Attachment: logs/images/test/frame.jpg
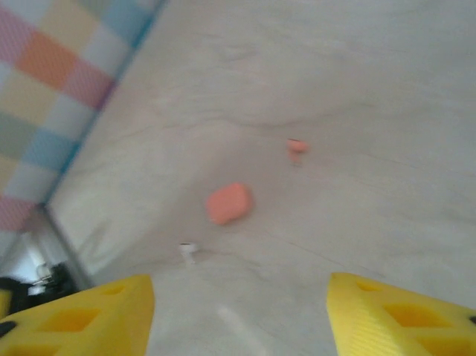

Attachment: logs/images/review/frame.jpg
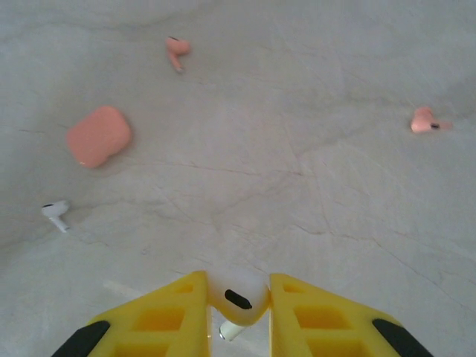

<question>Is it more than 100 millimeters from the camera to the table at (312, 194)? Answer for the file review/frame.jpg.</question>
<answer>yes</answer>
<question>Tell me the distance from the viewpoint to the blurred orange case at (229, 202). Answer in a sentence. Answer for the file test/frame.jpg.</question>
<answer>Along the camera's viewing axis, the blurred orange case at (229, 202) is 371 millimeters out.</answer>
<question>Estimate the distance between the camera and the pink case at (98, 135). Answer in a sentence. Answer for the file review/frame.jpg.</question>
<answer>The z-distance from the camera to the pink case at (98, 135) is 270 millimeters.</answer>
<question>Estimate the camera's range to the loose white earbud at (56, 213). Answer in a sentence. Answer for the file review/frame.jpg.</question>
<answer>Along the camera's viewing axis, the loose white earbud at (56, 213) is 286 millimeters out.</answer>
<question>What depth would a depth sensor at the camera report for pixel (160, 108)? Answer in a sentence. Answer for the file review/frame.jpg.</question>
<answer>Looking through the camera, pixel (160, 108) is about 284 millimeters away.</answer>
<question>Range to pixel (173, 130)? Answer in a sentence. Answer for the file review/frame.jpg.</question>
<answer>Pixel (173, 130) has a depth from the camera of 281 millimeters.</answer>
